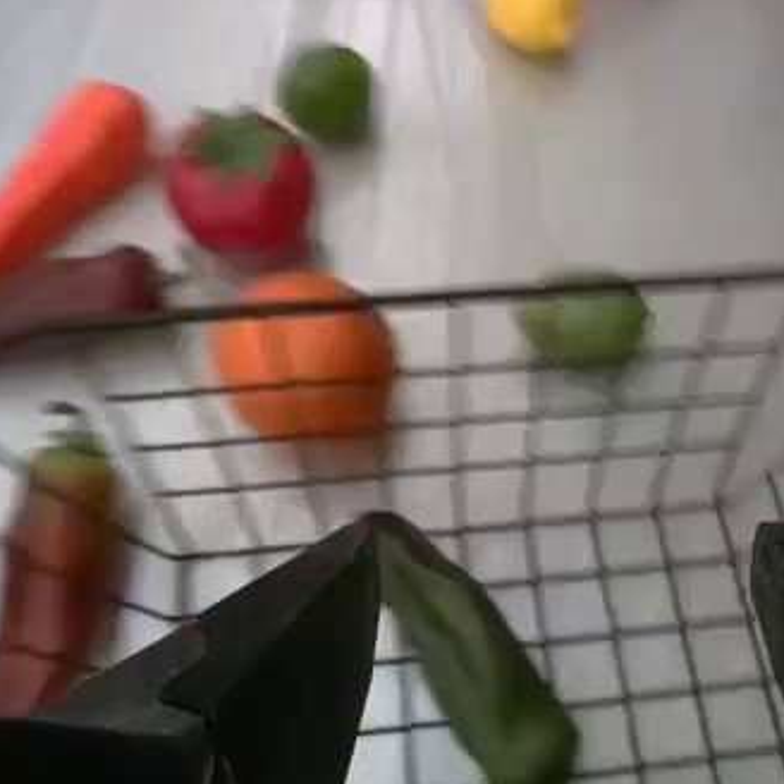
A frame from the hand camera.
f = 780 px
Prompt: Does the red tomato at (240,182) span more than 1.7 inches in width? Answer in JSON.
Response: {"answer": true}

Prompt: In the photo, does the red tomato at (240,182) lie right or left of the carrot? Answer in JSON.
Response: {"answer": "right"}

